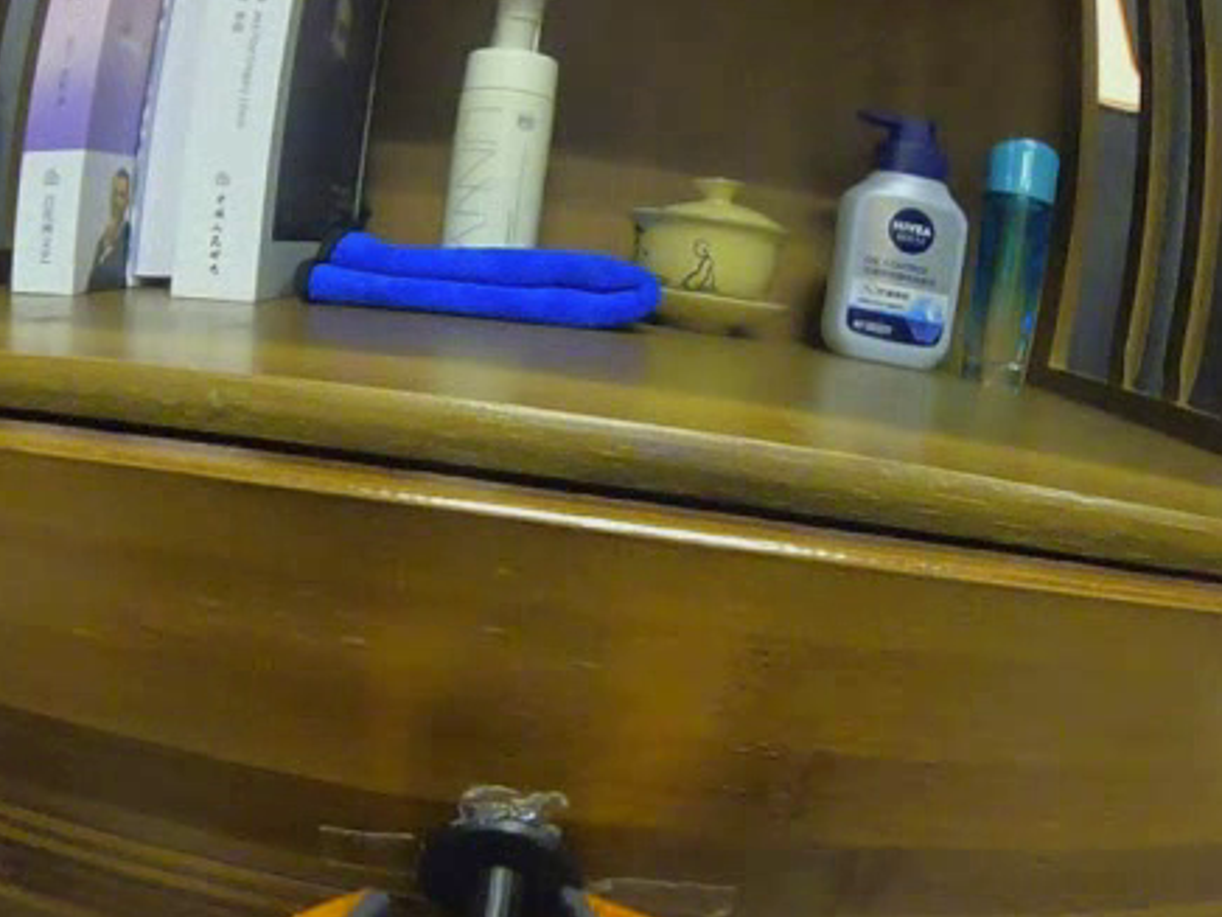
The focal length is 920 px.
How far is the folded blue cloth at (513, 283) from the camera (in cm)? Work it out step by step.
True span: about 13.8 cm
Edges: (311, 266), (660, 297)
Apparent span = sqrt((660 - 311)^2 + (297 - 266)^2) = 350 px
Distance = focal length * true span / apparent span = 920 * 13.8 / 350 = 36.3 cm
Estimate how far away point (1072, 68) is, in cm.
38.1
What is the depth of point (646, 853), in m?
0.148
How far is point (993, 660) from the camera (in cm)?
12.6
